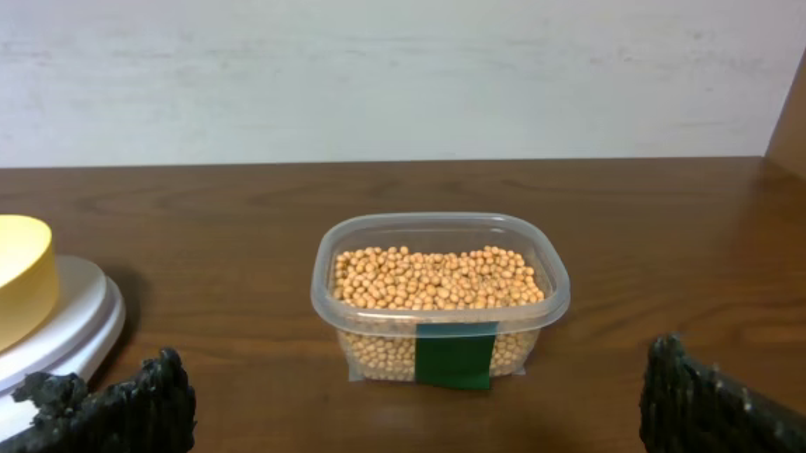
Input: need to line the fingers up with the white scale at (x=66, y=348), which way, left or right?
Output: Left.
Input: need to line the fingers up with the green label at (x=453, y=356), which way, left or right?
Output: Right.
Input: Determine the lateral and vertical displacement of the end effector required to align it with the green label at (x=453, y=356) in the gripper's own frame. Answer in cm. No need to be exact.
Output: Right 3 cm, then down 11 cm.
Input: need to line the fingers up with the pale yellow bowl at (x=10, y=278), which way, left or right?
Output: Left.
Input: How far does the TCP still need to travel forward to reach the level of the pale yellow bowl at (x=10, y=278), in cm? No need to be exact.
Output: 15 cm.
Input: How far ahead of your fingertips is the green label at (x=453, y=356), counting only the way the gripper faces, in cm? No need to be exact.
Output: 14 cm.
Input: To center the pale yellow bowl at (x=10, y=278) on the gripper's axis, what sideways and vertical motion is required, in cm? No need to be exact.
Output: Left 23 cm, then down 6 cm.
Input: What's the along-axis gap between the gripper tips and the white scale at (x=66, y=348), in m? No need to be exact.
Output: 0.15 m.
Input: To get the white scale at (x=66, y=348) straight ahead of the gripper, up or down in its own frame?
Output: Down.
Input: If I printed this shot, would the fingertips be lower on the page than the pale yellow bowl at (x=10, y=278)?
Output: Yes.
